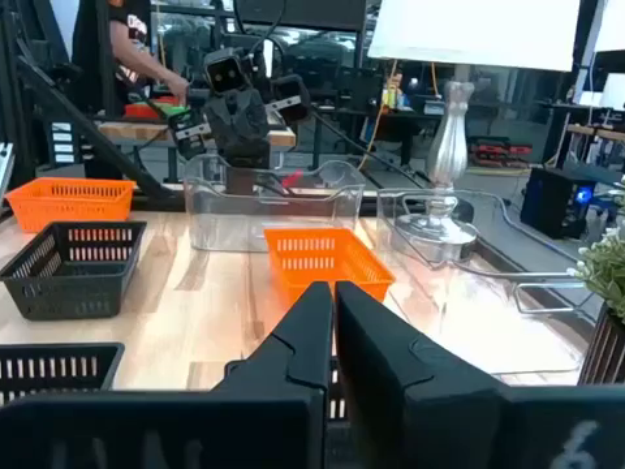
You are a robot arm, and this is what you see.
From the viewpoint of this photo, the spot at pixel x=78, y=278 is 39.1 centimeters away.
Looking at the spot at pixel x=185, y=330 and the spot at pixel x=419, y=124, what sits nearer the lens is the spot at pixel x=185, y=330.
The spot at pixel x=380, y=382 is at a depth of 6.9 centimeters.
